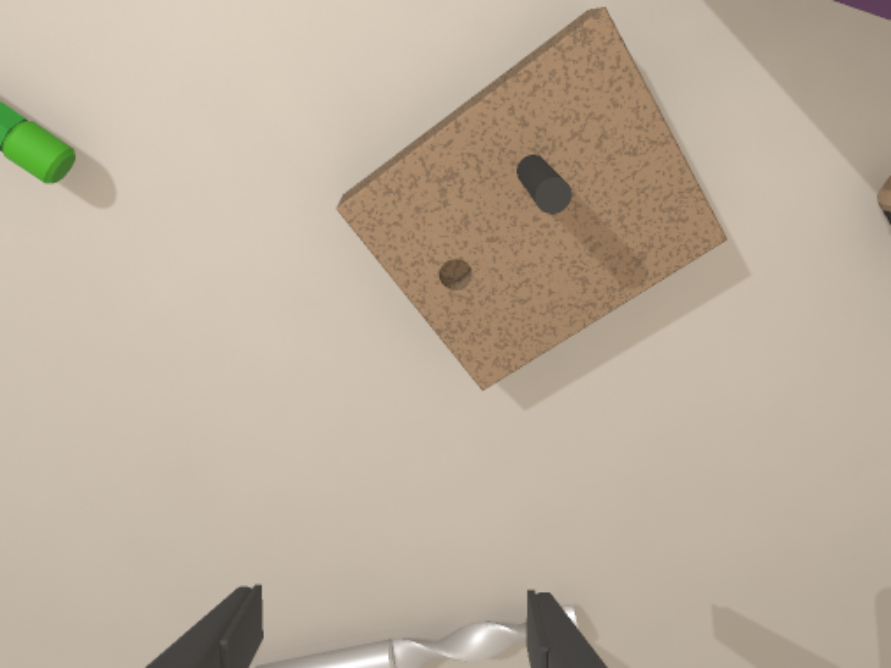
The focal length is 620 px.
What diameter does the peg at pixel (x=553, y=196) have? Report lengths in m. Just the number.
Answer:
0.007
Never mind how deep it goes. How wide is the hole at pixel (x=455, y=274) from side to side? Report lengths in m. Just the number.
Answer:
0.008
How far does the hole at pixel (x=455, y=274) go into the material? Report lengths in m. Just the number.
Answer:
0.007
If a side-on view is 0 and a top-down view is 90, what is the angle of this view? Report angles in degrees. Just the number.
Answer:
64
